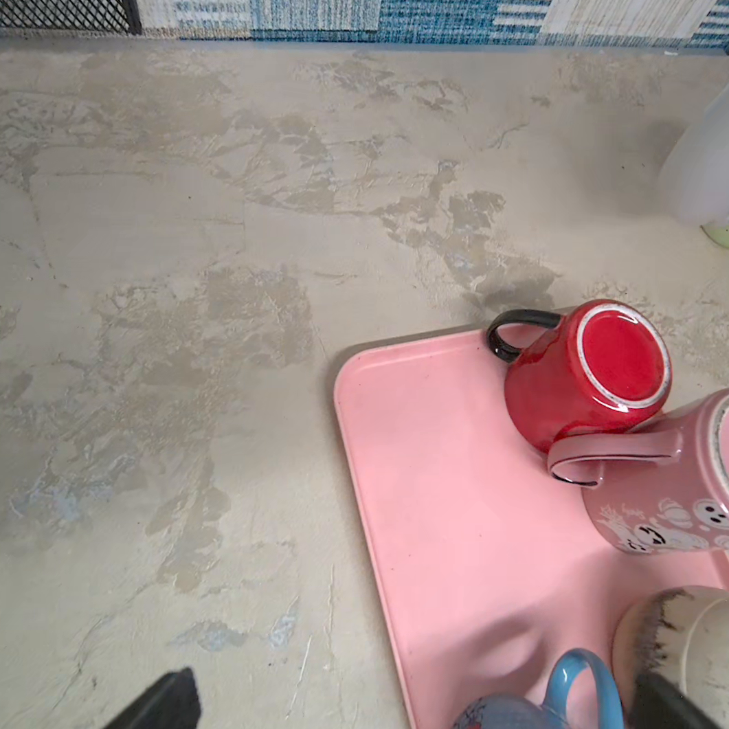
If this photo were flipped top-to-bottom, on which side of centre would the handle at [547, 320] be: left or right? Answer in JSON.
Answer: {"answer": "right"}
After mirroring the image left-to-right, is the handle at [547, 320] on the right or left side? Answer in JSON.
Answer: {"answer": "left"}
